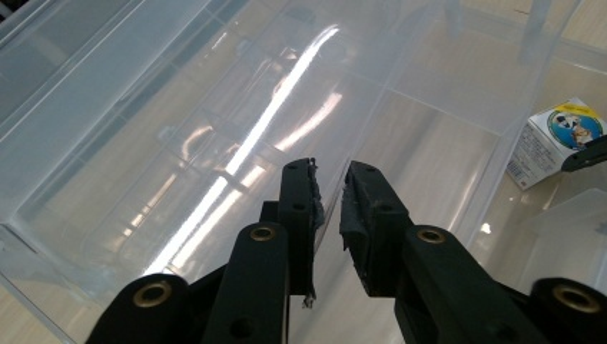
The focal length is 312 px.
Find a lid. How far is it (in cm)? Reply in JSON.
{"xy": [215, 129], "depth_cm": 35.1}
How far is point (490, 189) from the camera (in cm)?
29.7
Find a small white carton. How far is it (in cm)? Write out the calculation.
Position in the image: (556, 140)
Endpoints: (531, 115), (565, 158)
Span in pixels = sqrt((565 - 531)^2 + (158 - 115)^2) = 55 px
True span ≈ 4.1 cm
Depth = focal length * true span / span in pixels = 312 * 4.1 / 55 = 23.3 cm
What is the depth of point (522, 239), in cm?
27.5
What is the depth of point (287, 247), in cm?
6.9
